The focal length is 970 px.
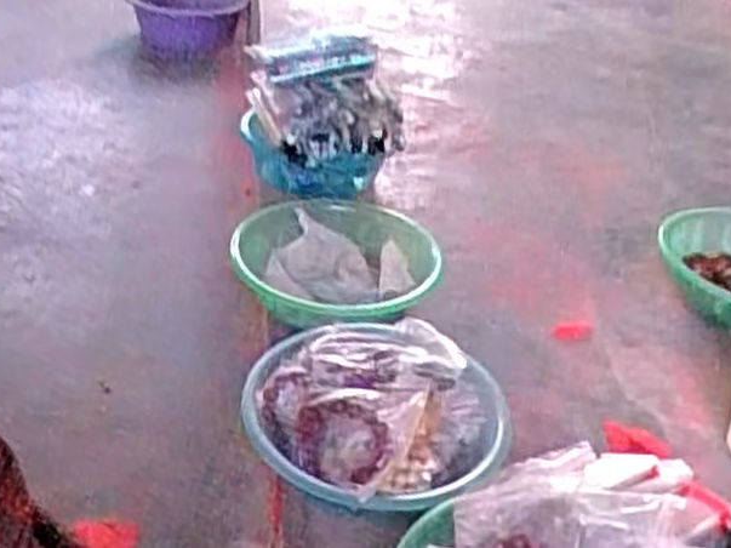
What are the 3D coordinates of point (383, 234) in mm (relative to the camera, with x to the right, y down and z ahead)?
(22, -49, 1201)

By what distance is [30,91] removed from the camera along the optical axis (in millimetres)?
2225

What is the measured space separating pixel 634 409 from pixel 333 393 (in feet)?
1.229

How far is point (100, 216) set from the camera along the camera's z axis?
1758mm

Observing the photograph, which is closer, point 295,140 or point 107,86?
point 295,140

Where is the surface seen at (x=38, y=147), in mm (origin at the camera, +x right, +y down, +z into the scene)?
(-680, -263, 1995)

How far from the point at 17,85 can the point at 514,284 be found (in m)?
1.525

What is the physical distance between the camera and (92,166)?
191.0 centimetres

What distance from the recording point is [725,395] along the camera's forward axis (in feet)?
3.221

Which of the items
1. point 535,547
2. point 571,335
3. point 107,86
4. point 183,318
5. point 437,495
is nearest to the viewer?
point 535,547

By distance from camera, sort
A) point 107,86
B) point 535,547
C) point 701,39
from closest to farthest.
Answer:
point 535,547
point 701,39
point 107,86

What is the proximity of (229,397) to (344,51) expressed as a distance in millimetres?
523

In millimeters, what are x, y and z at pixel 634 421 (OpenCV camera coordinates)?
(286, 157, 1038)

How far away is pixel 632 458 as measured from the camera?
35.74 inches

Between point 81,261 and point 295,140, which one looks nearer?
point 295,140

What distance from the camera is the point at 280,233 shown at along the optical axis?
1.207m

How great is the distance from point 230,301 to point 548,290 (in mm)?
516

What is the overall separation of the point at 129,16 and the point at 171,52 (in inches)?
5.49

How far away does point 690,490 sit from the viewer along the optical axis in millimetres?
868

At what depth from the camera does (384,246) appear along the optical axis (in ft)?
3.926

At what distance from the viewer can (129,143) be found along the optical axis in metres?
1.990

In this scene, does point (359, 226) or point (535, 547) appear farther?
point (359, 226)

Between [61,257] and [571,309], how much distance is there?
936mm
